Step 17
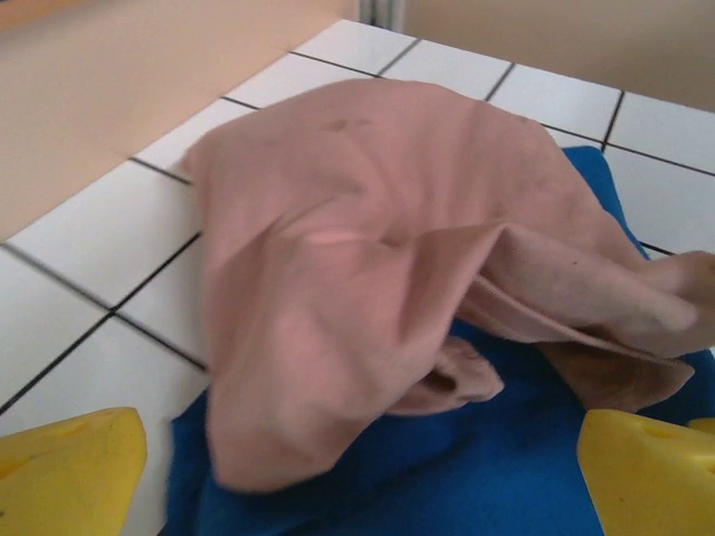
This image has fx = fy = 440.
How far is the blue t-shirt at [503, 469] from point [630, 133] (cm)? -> 30.6
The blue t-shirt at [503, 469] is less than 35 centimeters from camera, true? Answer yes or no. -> yes
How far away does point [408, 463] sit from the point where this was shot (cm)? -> 17.0
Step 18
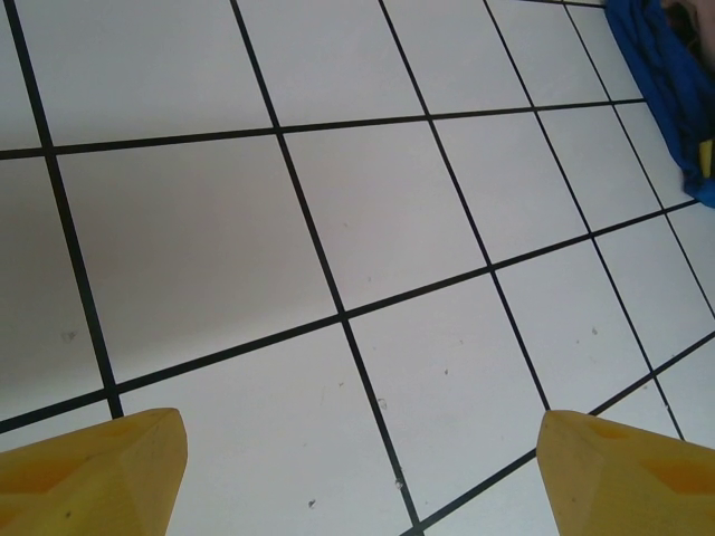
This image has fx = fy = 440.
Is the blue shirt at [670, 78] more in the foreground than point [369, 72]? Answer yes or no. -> no
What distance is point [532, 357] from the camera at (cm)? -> 25.1
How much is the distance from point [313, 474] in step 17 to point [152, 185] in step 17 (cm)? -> 23.2
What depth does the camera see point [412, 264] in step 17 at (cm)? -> 13.9
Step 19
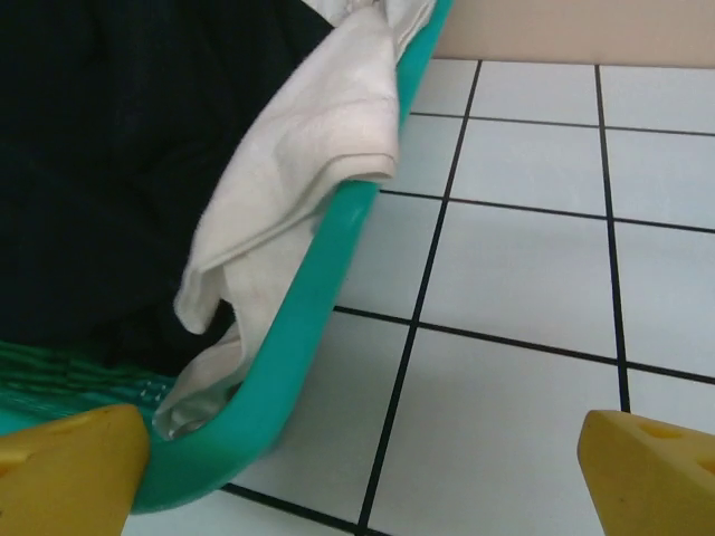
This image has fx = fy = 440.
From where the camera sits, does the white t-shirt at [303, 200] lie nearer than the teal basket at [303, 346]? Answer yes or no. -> no
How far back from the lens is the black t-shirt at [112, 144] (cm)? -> 19.0
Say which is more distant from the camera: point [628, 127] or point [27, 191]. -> point [628, 127]
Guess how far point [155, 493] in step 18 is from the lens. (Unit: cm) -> 8.1
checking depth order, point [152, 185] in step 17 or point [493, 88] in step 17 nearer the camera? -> point [152, 185] in step 17
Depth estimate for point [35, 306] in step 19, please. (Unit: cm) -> 17.2
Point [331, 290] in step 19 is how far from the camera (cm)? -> 11.9
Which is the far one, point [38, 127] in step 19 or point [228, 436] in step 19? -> point [38, 127] in step 19
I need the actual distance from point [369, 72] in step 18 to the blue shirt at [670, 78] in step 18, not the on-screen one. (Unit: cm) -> 29.0
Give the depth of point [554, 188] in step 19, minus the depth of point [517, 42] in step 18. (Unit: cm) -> -4.6
